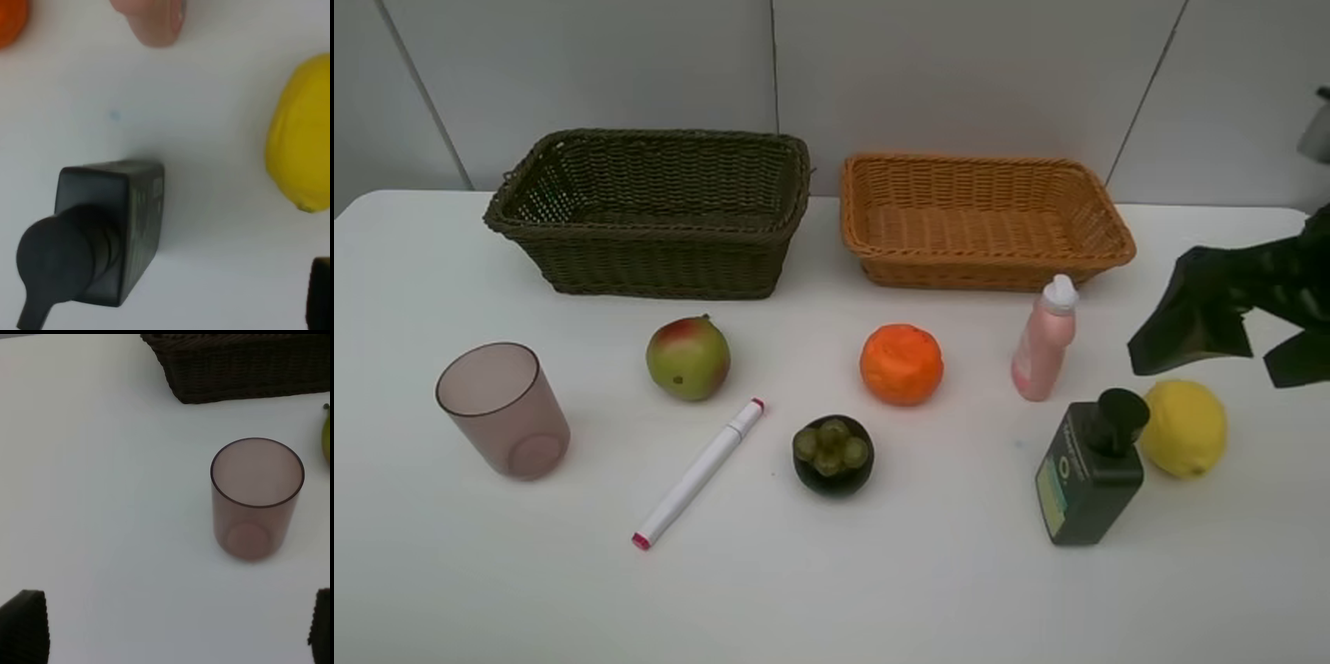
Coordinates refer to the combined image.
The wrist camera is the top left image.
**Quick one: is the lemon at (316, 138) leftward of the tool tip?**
No

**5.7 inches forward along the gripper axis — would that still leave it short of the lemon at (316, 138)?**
No

